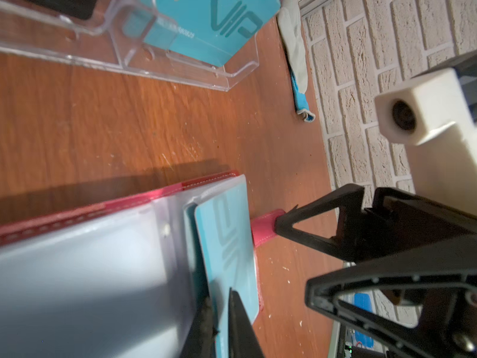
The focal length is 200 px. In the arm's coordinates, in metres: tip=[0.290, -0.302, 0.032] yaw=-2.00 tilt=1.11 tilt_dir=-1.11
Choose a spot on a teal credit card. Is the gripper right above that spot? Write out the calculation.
Teal credit card: pixel (215, 26)
Where the gripper would land: (188, 297)
Gap right in the picture ≈ -0.016 m, after correcting for the viewing angle (in raw pixels, the point is right of the landing spot)
Gap up in the picture ≈ 0.139 m
Picture right, in the arm's axes = (cos(yaw), sin(yaw)) = (cos(-2.00), sin(-2.00)) = (-0.416, -0.909)
Picture up, in the arm's axes = (-sin(yaw), cos(yaw)) = (0.909, -0.416)
Move = gap right × picture right + gap up × picture up = -0.016 × (-0.416, -0.909) + 0.139 × (0.909, -0.416) = (0.133, -0.043) m
Goal = tip + move = (0.290, -0.302) + (0.133, -0.043) = (0.423, -0.345) m
Distance to move = √(0.133² + (-0.043)²) = 0.140 m
Lined up (within 0.02 m)? 0.140 ≥ 0.02, so no
